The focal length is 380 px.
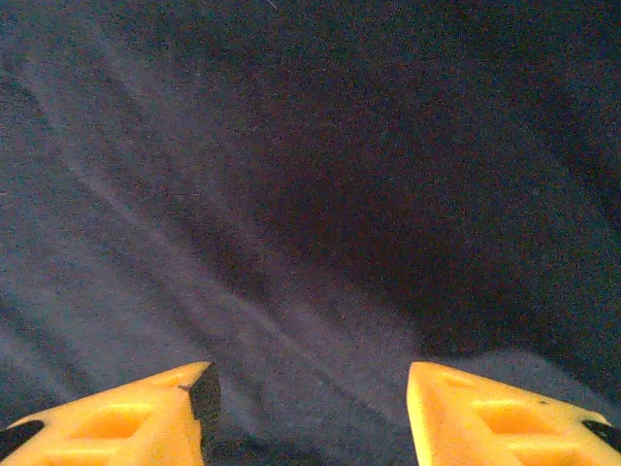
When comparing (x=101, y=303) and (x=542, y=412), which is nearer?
(x=542, y=412)

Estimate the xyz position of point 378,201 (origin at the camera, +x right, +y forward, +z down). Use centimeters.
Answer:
(1.9, 10.8, -1.0)

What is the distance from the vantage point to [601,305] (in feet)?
0.369

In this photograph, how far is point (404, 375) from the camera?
0.130 meters

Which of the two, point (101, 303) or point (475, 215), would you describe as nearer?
point (475, 215)

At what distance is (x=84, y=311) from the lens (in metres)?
0.139

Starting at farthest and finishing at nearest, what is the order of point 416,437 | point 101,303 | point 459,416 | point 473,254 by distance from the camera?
point 101,303
point 473,254
point 416,437
point 459,416

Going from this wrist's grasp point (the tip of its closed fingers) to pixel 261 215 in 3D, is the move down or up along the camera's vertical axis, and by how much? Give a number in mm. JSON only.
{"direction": "up", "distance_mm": 42}

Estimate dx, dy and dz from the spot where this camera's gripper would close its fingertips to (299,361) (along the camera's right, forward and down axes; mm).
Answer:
(-5, 41, 8)

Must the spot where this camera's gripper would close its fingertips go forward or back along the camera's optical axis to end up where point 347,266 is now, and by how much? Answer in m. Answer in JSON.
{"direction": "forward", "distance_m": 0.023}

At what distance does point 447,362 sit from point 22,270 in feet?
0.496

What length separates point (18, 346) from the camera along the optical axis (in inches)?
5.85

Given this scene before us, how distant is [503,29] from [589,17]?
0.061 feet

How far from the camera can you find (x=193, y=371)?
3.29 inches

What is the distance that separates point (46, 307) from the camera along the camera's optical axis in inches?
5.52

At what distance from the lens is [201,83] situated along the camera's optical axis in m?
0.103

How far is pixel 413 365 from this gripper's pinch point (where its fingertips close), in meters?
0.024

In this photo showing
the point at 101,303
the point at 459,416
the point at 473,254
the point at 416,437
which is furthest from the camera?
the point at 101,303

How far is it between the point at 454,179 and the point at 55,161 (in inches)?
4.73

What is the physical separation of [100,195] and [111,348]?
0.198ft

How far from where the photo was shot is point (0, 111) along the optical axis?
113 millimetres

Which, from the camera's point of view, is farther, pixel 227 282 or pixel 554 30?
pixel 227 282

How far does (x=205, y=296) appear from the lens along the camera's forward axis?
5.06 inches

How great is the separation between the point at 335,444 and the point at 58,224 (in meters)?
0.126

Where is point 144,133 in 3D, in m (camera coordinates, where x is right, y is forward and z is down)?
(-0.049, 0.111, -0.030)

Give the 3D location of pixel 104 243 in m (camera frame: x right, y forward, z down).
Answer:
(-0.069, 0.127, 0.002)

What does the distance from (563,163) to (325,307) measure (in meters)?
0.078
